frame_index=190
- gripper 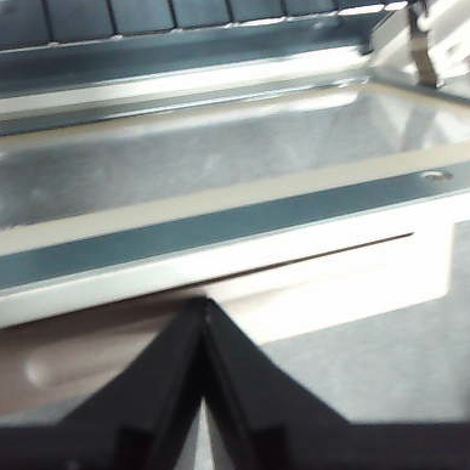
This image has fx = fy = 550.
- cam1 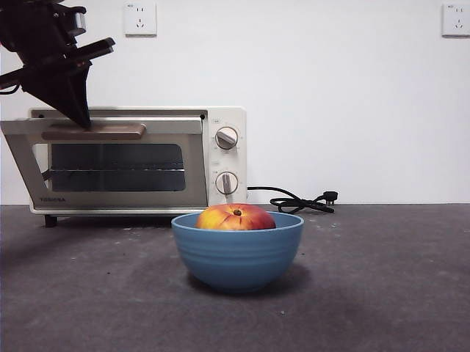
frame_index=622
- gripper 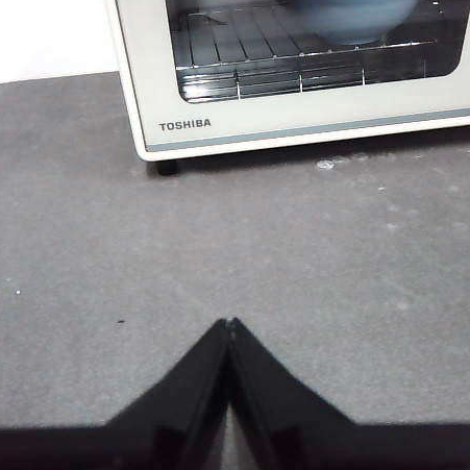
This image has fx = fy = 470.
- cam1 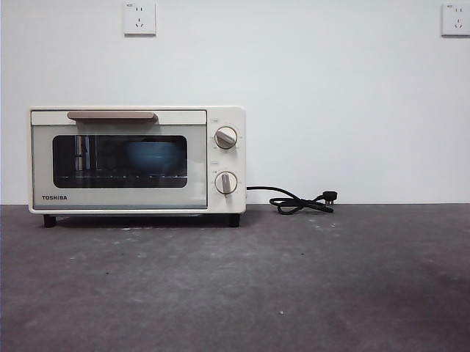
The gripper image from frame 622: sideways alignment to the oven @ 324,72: 76 mm to the right
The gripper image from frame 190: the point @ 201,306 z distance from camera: 125 mm
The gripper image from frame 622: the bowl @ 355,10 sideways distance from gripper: 95 mm to the right
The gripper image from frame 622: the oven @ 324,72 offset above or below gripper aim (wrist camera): 63 mm up
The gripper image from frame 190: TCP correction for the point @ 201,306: 1 mm to the left, 6 mm up
